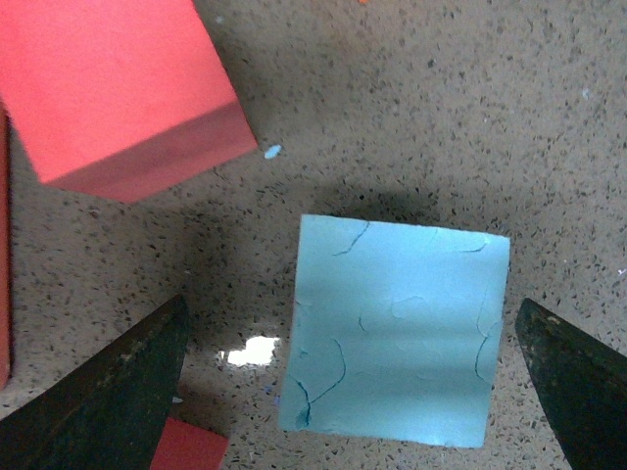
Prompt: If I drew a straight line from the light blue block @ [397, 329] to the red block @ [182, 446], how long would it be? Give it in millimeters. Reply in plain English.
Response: Around 98 mm.

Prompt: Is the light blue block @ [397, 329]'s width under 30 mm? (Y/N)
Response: N

